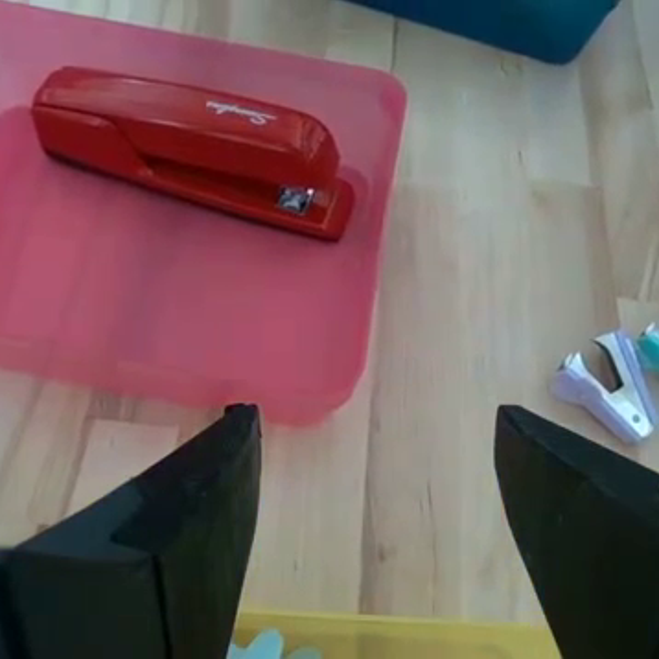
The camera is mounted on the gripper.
I'd like to know the width of the red stapler. Answer in m. Round it. Format: JSON
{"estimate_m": 0.06}
What is the depth value of the red stapler? Answer in m. Round it. Format: JSON
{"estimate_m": 0.31}
length the red stapler please
Answer in m. Round it. Format: JSON
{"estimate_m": 0.18}
